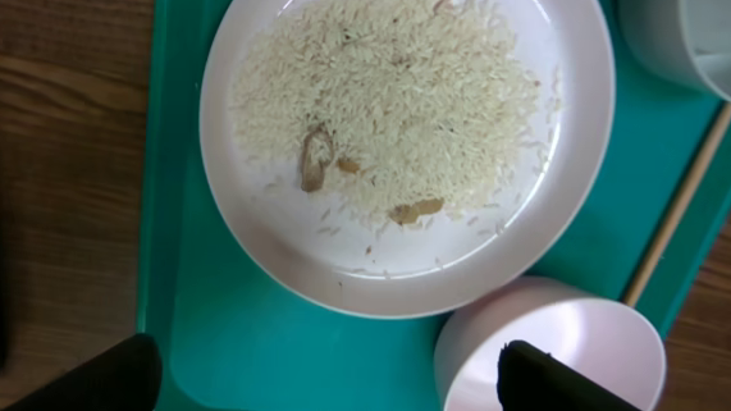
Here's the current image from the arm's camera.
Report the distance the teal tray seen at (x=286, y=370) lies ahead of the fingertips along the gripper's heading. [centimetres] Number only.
10.7

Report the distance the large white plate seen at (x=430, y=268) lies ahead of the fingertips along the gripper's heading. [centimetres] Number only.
11.9

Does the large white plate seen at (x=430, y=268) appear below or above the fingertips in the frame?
above

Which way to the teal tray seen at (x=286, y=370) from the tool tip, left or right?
left

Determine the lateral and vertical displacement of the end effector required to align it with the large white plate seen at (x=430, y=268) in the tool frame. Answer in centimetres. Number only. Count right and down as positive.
(+5.4, +5.6)

